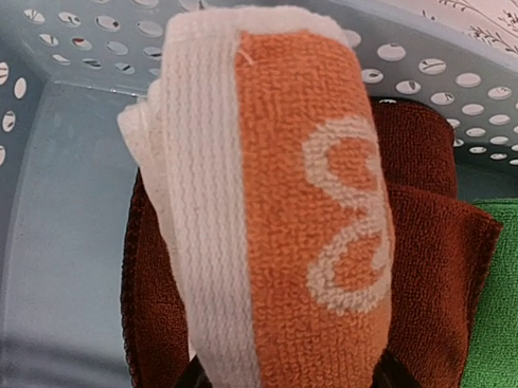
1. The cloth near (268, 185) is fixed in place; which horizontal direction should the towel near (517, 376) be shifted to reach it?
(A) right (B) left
B
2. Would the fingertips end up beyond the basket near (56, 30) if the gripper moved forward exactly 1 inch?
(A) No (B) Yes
A
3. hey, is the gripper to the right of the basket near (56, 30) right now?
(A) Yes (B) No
A
